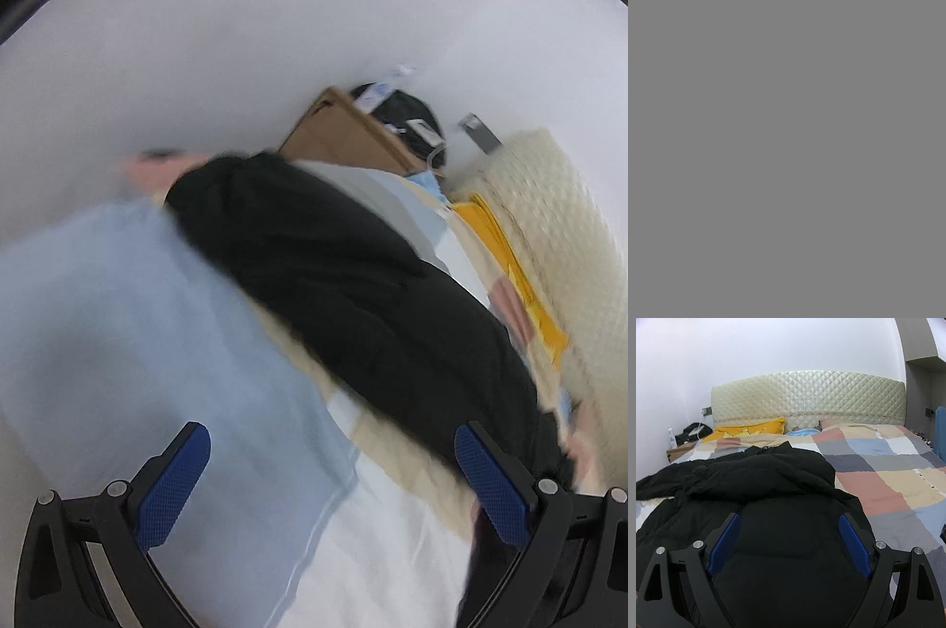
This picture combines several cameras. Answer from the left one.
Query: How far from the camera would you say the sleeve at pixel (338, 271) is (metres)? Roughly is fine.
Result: around 0.21 metres
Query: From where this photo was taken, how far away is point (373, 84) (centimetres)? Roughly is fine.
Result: around 68 centimetres
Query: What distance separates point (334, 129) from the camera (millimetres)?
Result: around 782 millimetres
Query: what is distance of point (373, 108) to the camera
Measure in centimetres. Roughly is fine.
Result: around 74 centimetres
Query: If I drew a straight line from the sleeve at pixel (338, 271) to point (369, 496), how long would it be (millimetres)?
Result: around 164 millimetres
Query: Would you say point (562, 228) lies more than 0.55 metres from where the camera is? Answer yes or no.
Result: yes
